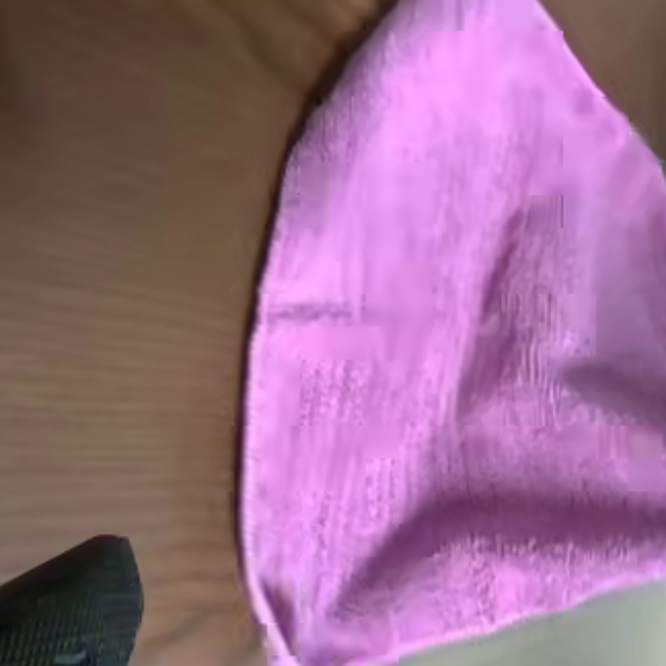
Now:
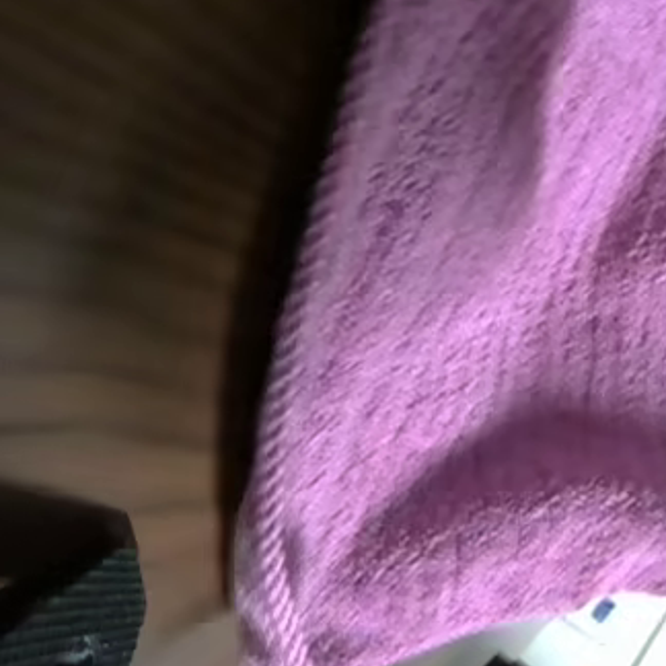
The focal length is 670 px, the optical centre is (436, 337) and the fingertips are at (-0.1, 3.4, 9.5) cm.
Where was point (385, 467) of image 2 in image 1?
[344, 548]
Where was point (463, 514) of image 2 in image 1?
[390, 567]
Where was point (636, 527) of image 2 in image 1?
[494, 557]
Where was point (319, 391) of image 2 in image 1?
[281, 514]
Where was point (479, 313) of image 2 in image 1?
[381, 456]
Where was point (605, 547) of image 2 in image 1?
[484, 575]
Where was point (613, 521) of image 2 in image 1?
[480, 556]
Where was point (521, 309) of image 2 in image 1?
[412, 447]
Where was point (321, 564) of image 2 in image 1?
[317, 607]
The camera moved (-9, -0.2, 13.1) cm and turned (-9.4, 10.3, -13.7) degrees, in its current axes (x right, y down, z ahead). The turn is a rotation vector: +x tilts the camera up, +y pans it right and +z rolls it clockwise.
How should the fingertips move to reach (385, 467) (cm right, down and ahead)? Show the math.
In image 1: (344, 548)
Lens distortion: small
Corrected for the turn = (344, 548) rotated by (9.4, -10.3, 13.7) degrees = (187, 398)
Disparity in x = 187 - 385 = -198 px
Pixels from centre = 187 - 436 = -249 px
Depth = (focal length * move right - pixels from centre * move ahead) / disparity = (670 * (-9) - (-249) * 13.1) / (-198) = (-6030 - (-3261.9)) / (-198) = -2768.1 / (-198) = 14.0 cm
Right of the camera = (x - centre x) * depth / focal length = (385 - 436) * 14.0 / 670 = -1.1 cm
Down from the camera = (y - centre y) * depth / focal length = (467 - 337) * 14.0 / 670 = 2.7 cm
From the fingertips = (right, down, depth) - fingertips = (-1.1, 2.7, 14.0) - (-0.1, 3.4, 9.5) = (-1.0, -0.7, 4.5) cm
If I closed now, would that point be between the fingertips? no
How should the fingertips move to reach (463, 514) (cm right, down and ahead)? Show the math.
In image 1: (390, 567)
Lens distortion: small
Corrected for the turn = (390, 567) rotated by (9.4, -10.3, 13.7) degrees = (231, 425)
Disparity in x = 231 - 463 = -232 px
Pixels from centre = 231 - 436 = -205 px
Depth = (focal length * move right - pixels from centre * move ahead) / disparity = (670 * (-9) - (-205) * 13.1) / (-232) = (-6030 - (-2685.5)) / (-232) = -3344.5 / (-232) = 14.4 cm
Right of the camera = (x - centre x) * depth / focal length = (463 - 436) * 14.4 / 670 = 0.6 cm
Down from the camera = (y - centre y) * depth / focal length = (514 - 337) * 14.4 / 670 = 3.8 cm
From the fingertips = (right, down, depth) - fingertips = (0.6, 3.8, 14.4) - (-0.1, 3.4, 9.5) = (0.7, 0.4, 4.9) cm
If I closed now, would that point be between the fingertips? no
